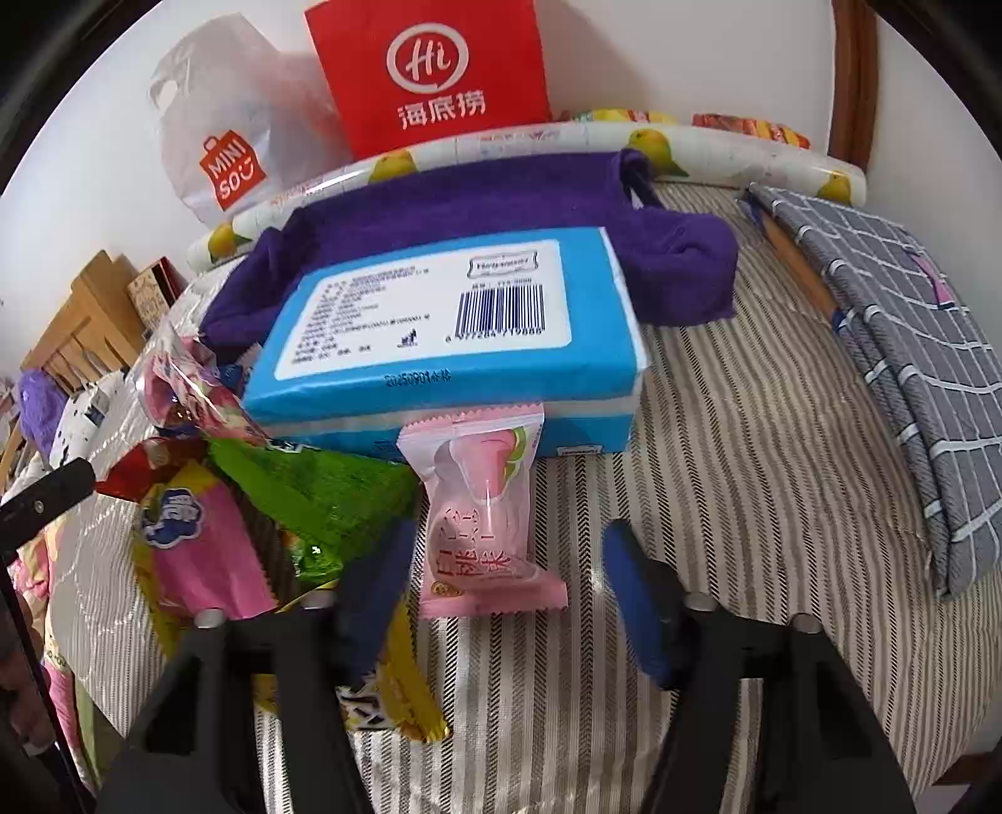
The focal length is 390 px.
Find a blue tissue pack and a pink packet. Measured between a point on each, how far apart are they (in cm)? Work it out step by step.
Blue tissue pack: pixel (451, 326), depth: about 12.8 cm
Pink packet: pixel (482, 520), depth: about 11.8 cm
Offset across the image: about 6.4 cm
Depth offset = 12.8 - 11.8 = 1.0 cm
Distance = sqrt(offset across the image^2 + depth offset^2) = sqrt(6.4^2 + 1.0^2) = 6.5 cm
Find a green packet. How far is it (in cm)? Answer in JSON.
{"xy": [312, 494], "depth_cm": 12.2}
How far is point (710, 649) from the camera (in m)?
0.058
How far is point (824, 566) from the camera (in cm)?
11.1
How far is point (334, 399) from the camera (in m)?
0.129
